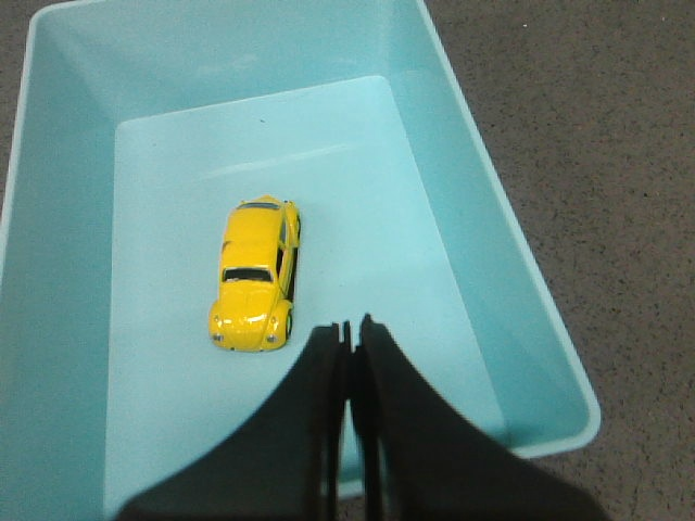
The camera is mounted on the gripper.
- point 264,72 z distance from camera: 40.7 cm
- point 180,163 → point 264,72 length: 9.4 cm
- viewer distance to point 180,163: 39.7 cm
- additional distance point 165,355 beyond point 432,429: 24.8 cm
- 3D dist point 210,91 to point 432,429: 38.3 cm
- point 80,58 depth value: 36.1 cm
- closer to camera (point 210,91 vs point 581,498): Point 581,498
